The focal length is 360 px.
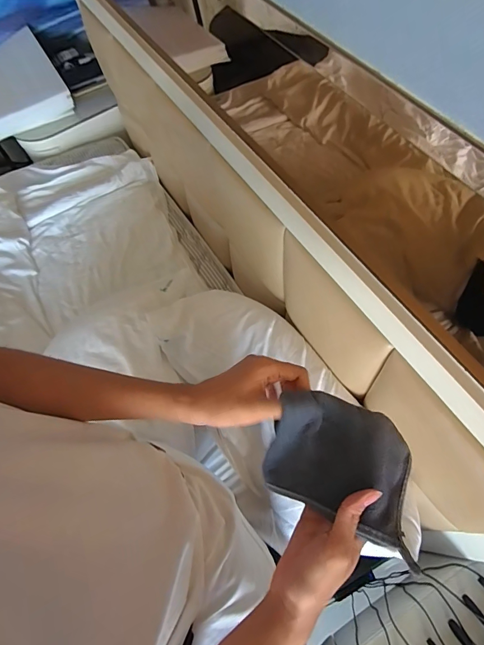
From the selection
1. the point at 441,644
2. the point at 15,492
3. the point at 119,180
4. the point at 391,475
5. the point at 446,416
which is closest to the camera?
the point at 15,492

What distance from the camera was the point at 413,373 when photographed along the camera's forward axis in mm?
535

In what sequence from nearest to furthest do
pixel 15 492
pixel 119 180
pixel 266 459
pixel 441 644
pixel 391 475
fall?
pixel 15 492, pixel 391 475, pixel 266 459, pixel 441 644, pixel 119 180

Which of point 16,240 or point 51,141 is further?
point 51,141

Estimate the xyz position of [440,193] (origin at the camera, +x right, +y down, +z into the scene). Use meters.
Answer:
(0.593, -0.379, 1.007)

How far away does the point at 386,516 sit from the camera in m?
0.286

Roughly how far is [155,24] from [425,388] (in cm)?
194.7

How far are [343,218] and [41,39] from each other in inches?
58.28

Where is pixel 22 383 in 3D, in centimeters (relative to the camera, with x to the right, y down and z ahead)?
(-18.6, 5.4, 33.7)

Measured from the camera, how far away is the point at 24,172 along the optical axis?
1.415m

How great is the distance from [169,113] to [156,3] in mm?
999

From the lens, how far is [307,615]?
269 mm

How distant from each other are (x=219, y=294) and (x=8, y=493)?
669mm

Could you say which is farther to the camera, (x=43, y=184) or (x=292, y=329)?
(x=43, y=184)

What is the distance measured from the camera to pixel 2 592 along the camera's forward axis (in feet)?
0.679

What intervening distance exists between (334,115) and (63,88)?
103.5 cm

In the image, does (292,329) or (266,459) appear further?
(292,329)

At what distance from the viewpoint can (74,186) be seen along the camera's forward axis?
1.360m

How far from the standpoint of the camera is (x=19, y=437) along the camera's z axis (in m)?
0.288

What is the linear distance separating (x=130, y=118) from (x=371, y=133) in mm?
939

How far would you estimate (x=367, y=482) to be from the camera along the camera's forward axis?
0.956 feet

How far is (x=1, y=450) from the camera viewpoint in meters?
0.266

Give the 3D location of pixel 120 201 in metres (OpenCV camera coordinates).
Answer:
(-0.403, -0.417, 1.332)
